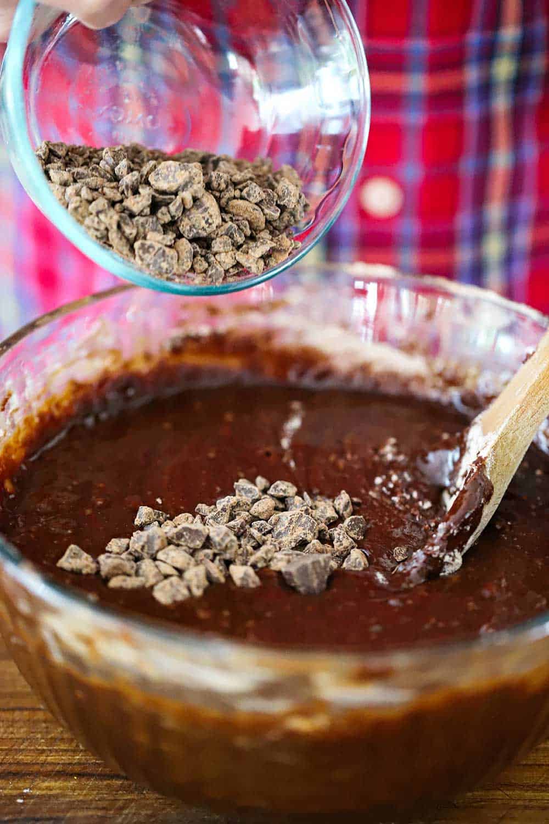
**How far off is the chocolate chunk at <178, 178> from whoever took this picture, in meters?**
0.446 meters, roughly.

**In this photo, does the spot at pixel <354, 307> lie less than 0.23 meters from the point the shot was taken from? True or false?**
False

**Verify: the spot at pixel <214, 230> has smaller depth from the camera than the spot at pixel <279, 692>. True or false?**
False

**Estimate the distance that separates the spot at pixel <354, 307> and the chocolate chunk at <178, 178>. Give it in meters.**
Around 0.146 meters, point to point.

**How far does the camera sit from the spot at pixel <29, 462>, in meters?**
That's 0.508 meters.

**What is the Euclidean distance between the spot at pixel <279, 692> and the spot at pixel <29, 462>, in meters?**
Just about 0.185 meters.

